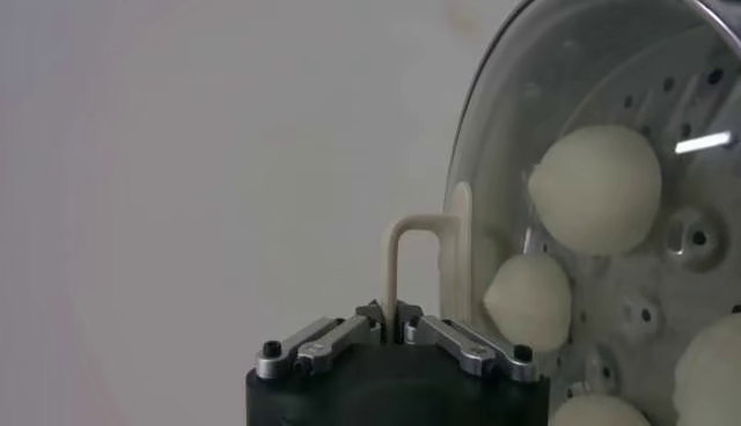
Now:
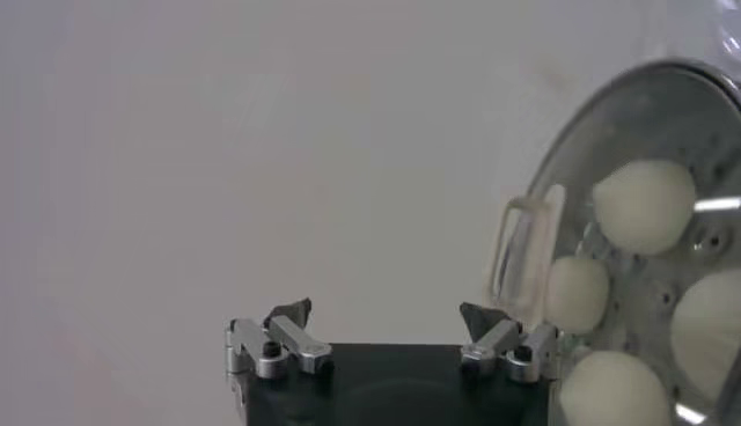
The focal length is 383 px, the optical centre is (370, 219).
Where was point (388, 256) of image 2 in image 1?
[323, 299]
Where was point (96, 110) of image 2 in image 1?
out of view
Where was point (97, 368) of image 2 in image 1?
out of view
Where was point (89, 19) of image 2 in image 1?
out of view
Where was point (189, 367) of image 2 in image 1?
out of view
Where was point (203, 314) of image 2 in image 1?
out of view
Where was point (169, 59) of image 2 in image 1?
out of view
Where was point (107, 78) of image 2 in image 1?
out of view
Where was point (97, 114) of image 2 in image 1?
out of view
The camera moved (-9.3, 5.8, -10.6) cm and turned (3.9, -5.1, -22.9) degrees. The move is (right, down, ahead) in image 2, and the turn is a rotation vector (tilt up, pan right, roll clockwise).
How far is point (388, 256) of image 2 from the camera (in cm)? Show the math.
Same point in image 1: (323, 299)
Lens distortion: small
Without the rotation = (323, 299) rotated by (-3.9, 5.1, 22.9) degrees = (323, 307)
Parallax in x = 323 - 388 = -65 px
Pixels from centre = 323 - 370 = -47 px
Depth = (focal length × move right - pixels from centre × move ahead) / parallax = (383 × (-9.3) - (-47) × (-10.6)) / (-65) = (-3561.9 - 498.2) / (-65) = -4060.1 / (-65) = 62.5 cm
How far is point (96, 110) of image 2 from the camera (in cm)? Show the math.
Same point in image 1: out of view, so can't triangulate
Depth ≈ 55.8 cm
